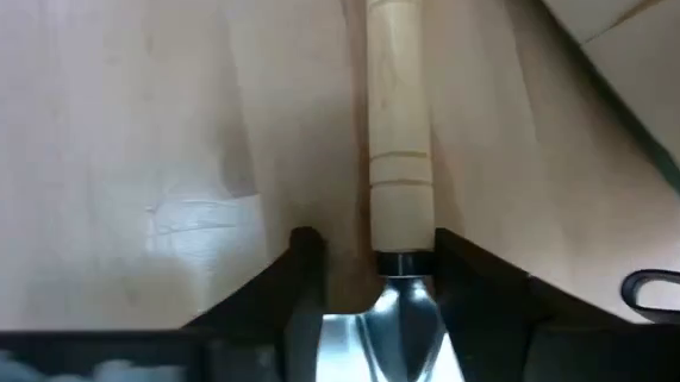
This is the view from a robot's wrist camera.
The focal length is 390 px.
In this photo, of the wooden-handled metal trowel near x=399, y=150 and the spot at x=560, y=267, the more distant one is the spot at x=560, y=267.
The blade near x=380, y=350 is at a depth of 10.0 centimetres.
Going straight from the wooden-handled metal trowel near x=399, y=150 to the blade near x=380, y=350 covers 5.1 centimetres.
From the look of it, the spot at x=122, y=202 is 10.1 centimetres from the camera.
Looking through the camera, the wooden handle near x=400, y=229 is about 9.3 centimetres away.
As the crow flies, the wooden handle near x=400, y=229 to the spot at x=560, y=267 is 5.7 centimetres.
The Euclidean distance from the spot at x=404, y=236 to the spot at x=203, y=102 measures 6.4 centimetres.
The distance separating the spot at x=174, y=129 and the spot at x=122, y=202 is roughly 2.3 centimetres.
